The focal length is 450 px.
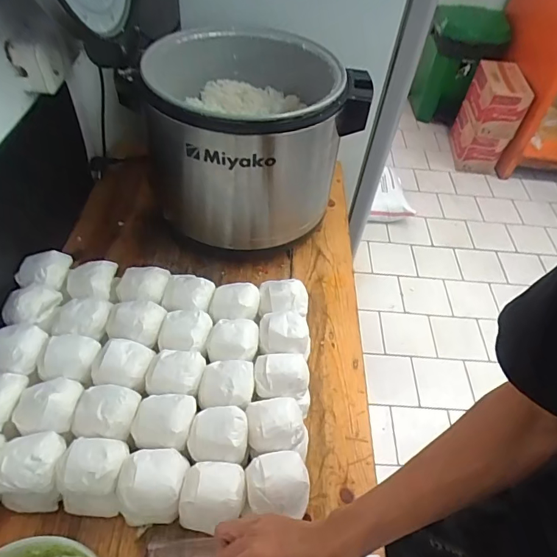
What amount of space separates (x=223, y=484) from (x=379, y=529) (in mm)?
198

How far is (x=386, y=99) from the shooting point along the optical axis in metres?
1.004

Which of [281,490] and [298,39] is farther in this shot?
[298,39]

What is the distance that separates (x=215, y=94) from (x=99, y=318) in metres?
0.524

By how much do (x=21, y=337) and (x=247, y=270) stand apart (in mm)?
405

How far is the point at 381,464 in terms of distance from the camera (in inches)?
52.47

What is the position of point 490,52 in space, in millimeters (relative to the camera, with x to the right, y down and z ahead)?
(1009, -1076, 2121)

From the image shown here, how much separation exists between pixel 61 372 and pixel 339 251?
56.3 centimetres

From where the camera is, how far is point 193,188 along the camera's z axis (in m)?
0.758

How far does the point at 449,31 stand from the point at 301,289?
6.294 ft

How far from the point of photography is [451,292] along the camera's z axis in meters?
1.806

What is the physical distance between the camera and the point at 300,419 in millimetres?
625

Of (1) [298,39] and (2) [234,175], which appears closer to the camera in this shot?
(2) [234,175]

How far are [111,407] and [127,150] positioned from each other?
2.355 ft

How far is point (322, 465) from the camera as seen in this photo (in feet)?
2.143

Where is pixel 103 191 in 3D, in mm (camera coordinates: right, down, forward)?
(-391, -194, 993)

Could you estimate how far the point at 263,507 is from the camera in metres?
0.544

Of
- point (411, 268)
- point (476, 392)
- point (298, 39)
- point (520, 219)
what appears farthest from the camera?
point (520, 219)

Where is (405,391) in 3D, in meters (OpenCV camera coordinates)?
(0.431, 0.383, 1.508)

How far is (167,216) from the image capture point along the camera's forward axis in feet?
2.833

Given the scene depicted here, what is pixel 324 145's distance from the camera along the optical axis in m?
0.760

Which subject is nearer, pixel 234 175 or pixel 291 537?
pixel 291 537

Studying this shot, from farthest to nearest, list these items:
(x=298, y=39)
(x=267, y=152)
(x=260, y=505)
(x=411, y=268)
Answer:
(x=411, y=268) → (x=298, y=39) → (x=267, y=152) → (x=260, y=505)
